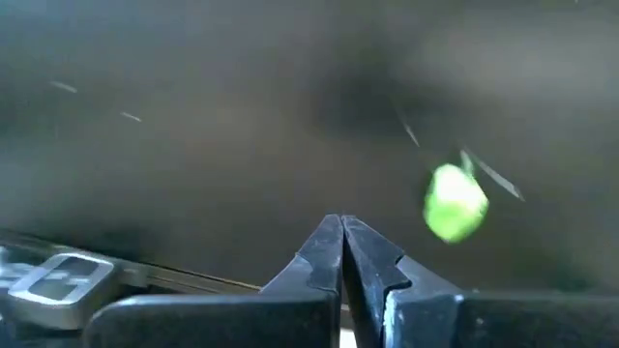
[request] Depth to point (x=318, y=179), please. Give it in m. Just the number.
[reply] 0.211
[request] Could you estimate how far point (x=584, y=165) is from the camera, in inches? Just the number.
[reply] 6.9
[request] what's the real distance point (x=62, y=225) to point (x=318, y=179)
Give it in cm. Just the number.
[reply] 24.0
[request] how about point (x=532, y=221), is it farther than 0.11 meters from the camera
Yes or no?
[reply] Yes
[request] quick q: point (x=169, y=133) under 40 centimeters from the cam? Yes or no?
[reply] Yes
